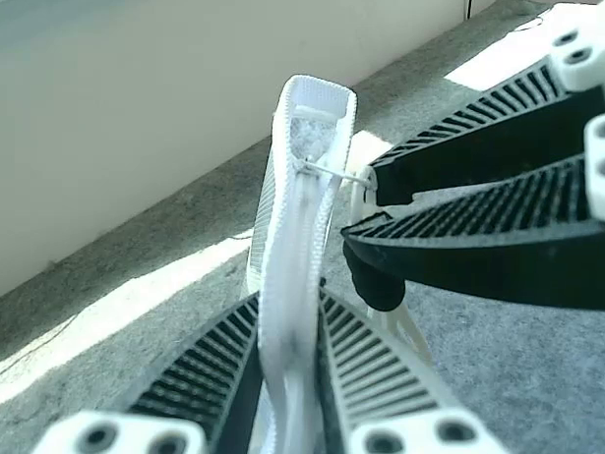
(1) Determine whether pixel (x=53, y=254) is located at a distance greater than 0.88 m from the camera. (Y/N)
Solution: N.
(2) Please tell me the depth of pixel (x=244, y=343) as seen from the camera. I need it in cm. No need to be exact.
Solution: 11 cm.
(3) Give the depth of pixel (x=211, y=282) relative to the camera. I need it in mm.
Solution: 406 mm.
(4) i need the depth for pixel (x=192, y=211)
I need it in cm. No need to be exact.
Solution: 50 cm.
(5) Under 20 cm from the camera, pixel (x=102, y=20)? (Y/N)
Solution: N.
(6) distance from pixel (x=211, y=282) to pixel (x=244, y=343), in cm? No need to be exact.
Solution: 31 cm.
